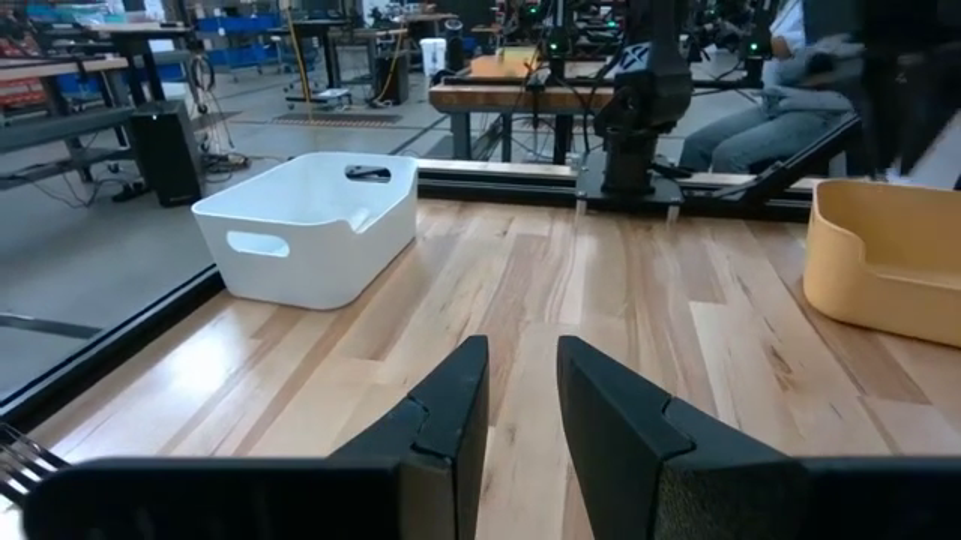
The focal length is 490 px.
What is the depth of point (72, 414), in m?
0.305
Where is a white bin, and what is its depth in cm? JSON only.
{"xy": [308, 225], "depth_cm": 36.7}
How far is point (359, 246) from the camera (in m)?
0.410
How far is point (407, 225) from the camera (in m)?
0.506
